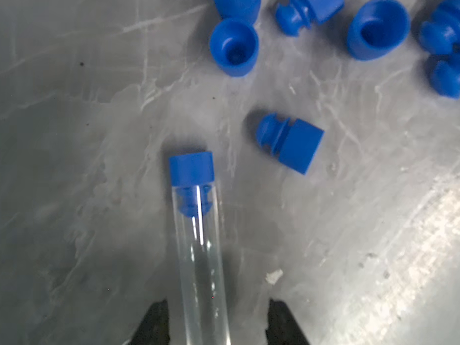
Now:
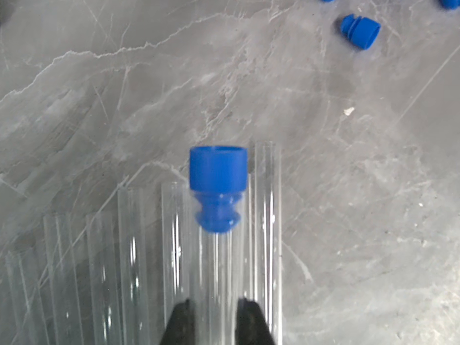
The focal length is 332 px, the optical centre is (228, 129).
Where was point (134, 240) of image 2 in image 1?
out of view
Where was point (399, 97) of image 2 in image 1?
[356, 253]
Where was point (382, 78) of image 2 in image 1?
[328, 218]
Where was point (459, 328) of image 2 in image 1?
out of view
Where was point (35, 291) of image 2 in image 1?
out of view
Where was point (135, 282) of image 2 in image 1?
out of view
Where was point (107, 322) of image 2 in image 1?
out of view
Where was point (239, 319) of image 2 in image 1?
on the gripper
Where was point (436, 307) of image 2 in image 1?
out of view
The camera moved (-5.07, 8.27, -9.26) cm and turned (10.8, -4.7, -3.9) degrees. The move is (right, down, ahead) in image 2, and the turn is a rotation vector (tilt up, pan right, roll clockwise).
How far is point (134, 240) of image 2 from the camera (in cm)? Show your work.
Same point in image 1: out of view, so can't triangulate
Depth: about 20.6 cm
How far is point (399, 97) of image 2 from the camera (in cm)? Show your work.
Same point in image 1: (356, 253)
Lens distortion: small, but non-square pixels can throw off triangulation
Depth: about 19.5 cm
